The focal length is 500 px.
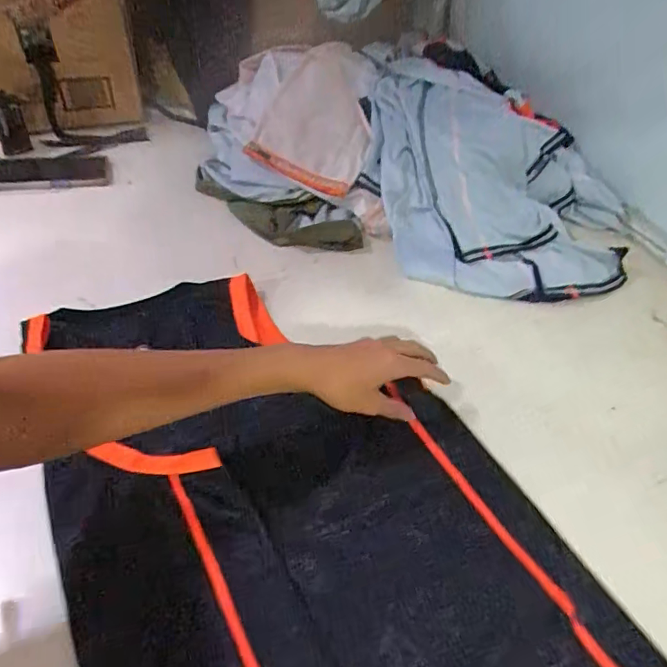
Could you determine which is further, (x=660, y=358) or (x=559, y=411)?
(x=660, y=358)

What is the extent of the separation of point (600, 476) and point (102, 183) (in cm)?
76.7

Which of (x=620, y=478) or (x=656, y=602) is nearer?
(x=656, y=602)

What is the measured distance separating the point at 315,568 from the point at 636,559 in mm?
280

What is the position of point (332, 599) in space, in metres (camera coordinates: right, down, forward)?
(-0.001, 0.209, 0.394)

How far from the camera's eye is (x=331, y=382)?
1.405ft

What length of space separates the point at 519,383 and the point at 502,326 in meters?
0.086

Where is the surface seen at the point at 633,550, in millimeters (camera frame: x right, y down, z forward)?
(265, 192, 443)

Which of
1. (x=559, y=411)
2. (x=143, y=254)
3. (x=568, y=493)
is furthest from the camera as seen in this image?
(x=143, y=254)

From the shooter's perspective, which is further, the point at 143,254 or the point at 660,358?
the point at 143,254

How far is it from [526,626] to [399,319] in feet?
1.115

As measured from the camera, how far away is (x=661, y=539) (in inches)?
17.81

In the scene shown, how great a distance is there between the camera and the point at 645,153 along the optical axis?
1033 millimetres

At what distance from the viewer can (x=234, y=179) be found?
30.47 inches

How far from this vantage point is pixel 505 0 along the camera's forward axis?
0.770 m

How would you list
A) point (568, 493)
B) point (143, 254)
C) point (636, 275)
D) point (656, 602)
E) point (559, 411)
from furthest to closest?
1. point (143, 254)
2. point (636, 275)
3. point (559, 411)
4. point (568, 493)
5. point (656, 602)

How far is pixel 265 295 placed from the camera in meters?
0.639

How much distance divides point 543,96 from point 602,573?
842 mm

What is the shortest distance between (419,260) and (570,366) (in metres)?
0.232

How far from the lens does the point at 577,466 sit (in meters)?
0.501

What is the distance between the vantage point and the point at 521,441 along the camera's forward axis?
518mm

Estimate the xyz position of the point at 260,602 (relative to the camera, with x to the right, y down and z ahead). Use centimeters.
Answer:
(-5.7, 20.9, 38.9)

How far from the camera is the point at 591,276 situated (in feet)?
2.264
